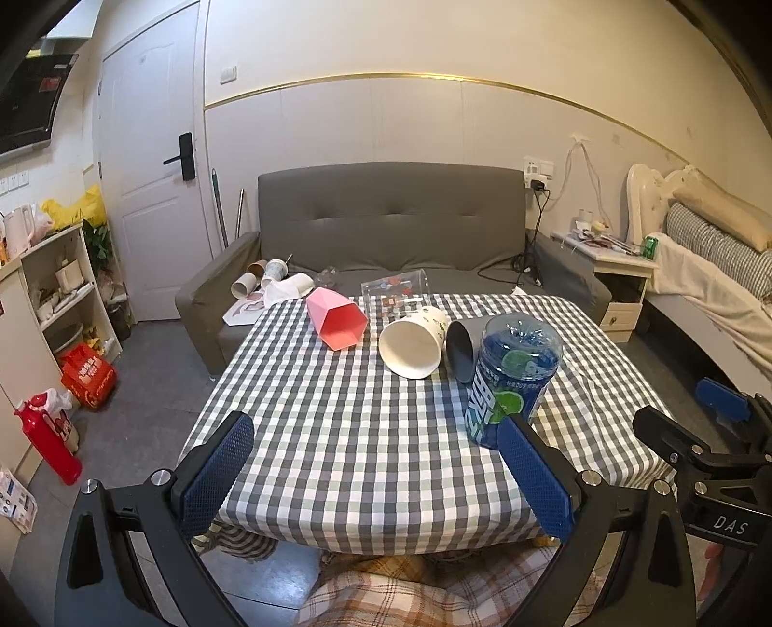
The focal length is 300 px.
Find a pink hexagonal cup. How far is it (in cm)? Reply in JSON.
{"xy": [338, 320], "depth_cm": 37.6}
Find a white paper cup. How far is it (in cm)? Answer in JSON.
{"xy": [411, 342], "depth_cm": 32.7}
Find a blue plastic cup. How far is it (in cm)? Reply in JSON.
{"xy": [521, 351], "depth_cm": 19.9}
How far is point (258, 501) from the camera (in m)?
0.20
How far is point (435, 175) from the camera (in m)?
1.08
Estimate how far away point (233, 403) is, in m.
0.30
